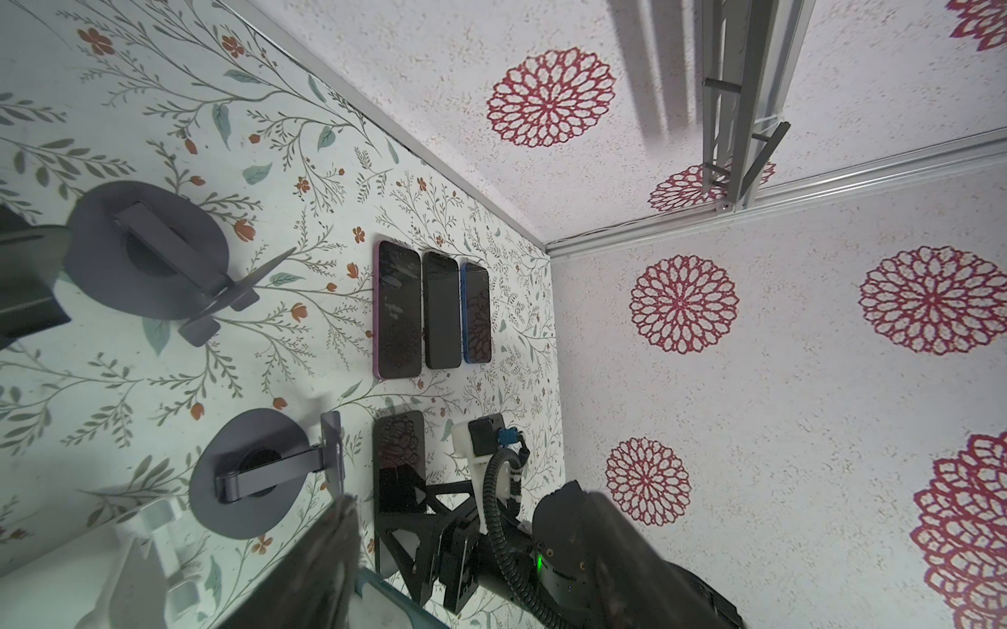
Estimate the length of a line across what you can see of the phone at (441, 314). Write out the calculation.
True span ≈ 14.7 cm
Edges: (440, 254), (443, 368)
Span in pixels = sqrt((443 - 440)^2 + (368 - 254)^2) = 114 px
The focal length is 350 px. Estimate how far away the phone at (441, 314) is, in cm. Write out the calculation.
Distance = focal length * true span / span in pixels = 350 * 14.7 / 114 = 45.1 cm
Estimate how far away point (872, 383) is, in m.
0.615
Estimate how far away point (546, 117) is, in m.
0.504
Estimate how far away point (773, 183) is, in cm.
69.1
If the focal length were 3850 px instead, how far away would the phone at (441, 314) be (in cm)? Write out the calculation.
Distance = focal length * true span / span in pixels = 3850 * 14.7 / 114 = 496.4 cm
